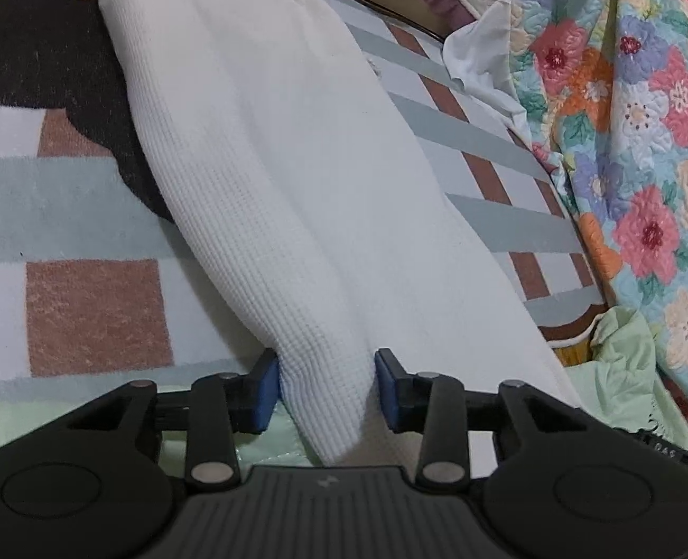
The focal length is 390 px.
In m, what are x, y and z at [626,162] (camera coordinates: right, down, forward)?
(0.509, -0.204, 0.551)

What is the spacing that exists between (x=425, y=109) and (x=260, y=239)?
0.36 m

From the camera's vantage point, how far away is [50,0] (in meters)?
0.20

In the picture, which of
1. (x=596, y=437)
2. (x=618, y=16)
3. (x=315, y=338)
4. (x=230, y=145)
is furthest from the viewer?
(x=618, y=16)

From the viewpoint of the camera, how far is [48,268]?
149 millimetres

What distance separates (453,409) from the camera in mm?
86

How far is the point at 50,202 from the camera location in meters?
0.16

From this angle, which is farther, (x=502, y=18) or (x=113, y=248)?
(x=502, y=18)

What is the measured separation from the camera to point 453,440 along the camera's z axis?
0.237 feet

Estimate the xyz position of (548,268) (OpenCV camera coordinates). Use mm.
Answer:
(264, -14, 464)

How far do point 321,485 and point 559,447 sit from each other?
0.05m

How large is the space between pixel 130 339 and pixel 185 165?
8.9 centimetres

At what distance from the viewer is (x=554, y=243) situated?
517 mm

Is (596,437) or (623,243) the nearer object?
(596,437)

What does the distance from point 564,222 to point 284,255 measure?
1.922 ft

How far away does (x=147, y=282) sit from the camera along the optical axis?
178 millimetres

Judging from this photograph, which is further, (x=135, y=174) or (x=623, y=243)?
(x=623, y=243)

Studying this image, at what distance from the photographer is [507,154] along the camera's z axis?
547mm

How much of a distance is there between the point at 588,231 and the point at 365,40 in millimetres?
476

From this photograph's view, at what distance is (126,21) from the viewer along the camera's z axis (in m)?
0.19

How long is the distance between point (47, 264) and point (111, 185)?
58 millimetres

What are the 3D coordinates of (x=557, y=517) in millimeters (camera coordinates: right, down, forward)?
(36, 39, 50)

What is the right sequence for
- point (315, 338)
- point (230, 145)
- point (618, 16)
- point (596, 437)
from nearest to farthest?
point (596, 437), point (315, 338), point (230, 145), point (618, 16)
